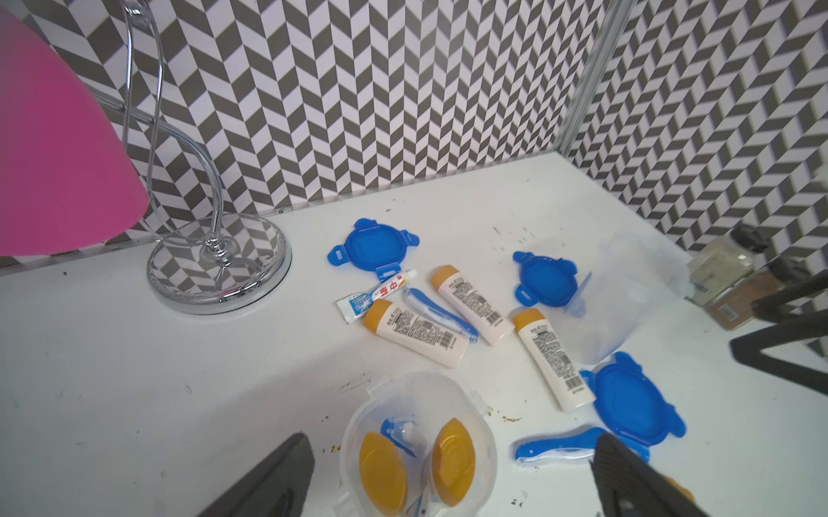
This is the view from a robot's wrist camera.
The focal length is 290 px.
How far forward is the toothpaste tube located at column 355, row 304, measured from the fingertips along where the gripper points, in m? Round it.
Approx. 0.24 m.
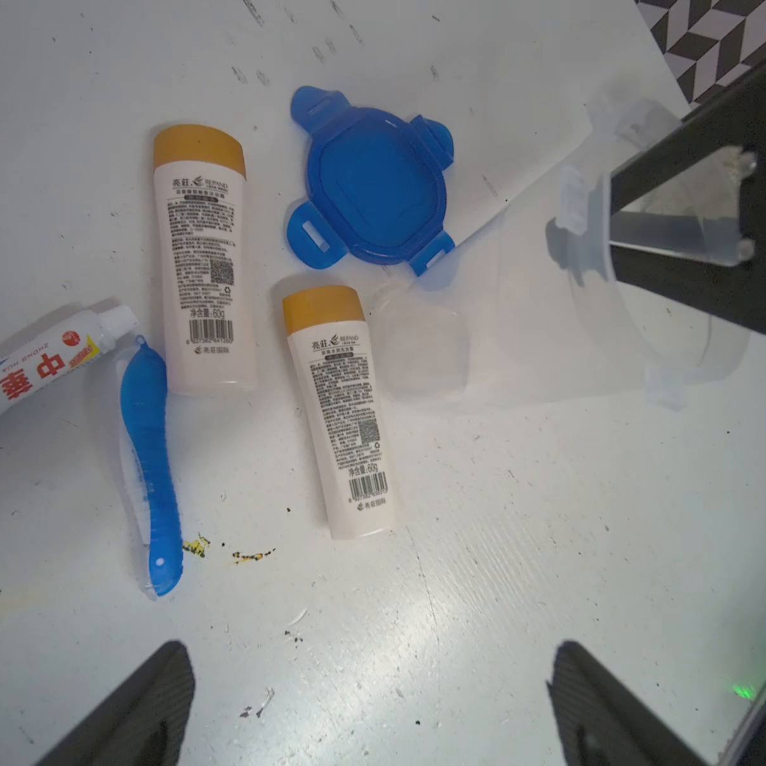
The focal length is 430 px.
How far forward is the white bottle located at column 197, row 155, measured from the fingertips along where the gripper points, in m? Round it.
Approx. 0.17 m.
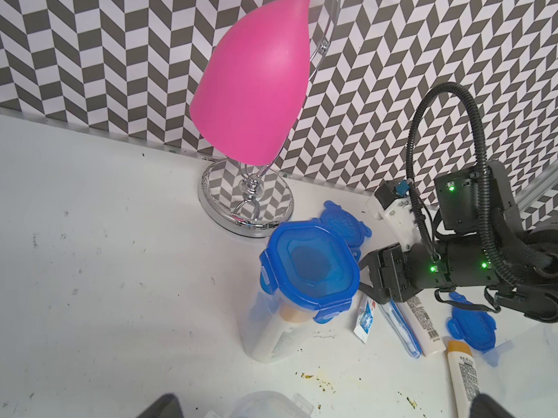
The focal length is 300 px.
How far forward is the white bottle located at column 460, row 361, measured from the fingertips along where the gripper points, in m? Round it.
Approx. 0.24 m.
